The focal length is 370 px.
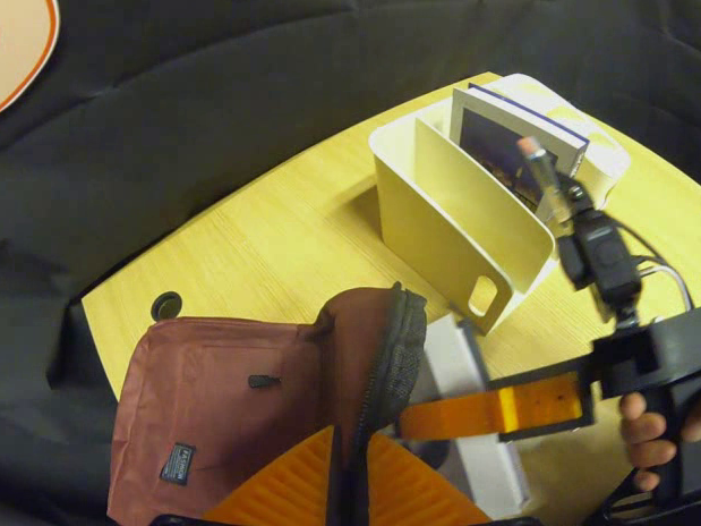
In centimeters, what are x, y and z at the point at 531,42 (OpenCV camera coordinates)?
(53.8, -75.1, 78.4)

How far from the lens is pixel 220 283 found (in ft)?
1.730

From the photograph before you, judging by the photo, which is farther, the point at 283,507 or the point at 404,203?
the point at 404,203

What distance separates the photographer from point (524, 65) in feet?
2.881

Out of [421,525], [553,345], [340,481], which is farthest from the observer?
[553,345]

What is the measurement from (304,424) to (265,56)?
1.712ft

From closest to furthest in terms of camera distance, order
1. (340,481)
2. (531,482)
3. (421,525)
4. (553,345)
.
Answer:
(421,525) → (340,481) → (531,482) → (553,345)

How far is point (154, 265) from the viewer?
55.8 centimetres

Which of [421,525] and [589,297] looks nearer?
[421,525]

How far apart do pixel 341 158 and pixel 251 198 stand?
19.3 centimetres

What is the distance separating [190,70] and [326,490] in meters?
0.488

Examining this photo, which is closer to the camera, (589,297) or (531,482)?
(531,482)

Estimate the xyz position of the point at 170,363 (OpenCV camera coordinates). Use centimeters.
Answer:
(-19.5, 12.1, 34.3)

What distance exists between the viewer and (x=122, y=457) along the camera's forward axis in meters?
0.270

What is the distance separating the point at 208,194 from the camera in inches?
22.86

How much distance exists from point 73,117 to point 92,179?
112 millimetres

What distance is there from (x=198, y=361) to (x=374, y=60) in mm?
599

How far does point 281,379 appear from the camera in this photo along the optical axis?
0.347 metres

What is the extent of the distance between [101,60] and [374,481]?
474 millimetres

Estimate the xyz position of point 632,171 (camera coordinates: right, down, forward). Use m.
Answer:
(0.600, -0.233, 0.577)

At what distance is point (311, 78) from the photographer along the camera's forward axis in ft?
1.673

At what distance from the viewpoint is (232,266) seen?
0.544 meters

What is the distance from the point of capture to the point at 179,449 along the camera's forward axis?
0.290 metres
